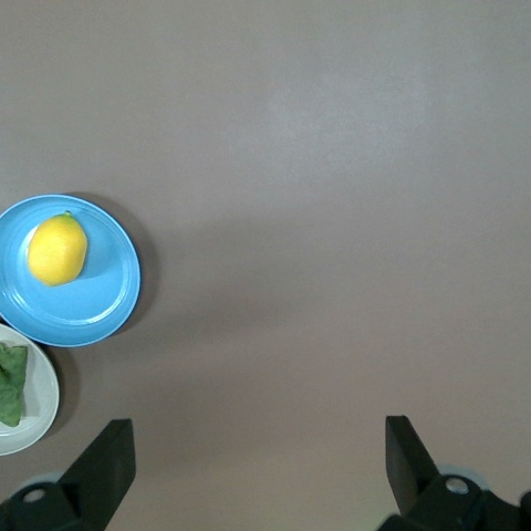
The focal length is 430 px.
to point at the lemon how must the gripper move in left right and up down 253 mm left, then 52 mm up.
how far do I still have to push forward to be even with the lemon 341 mm.
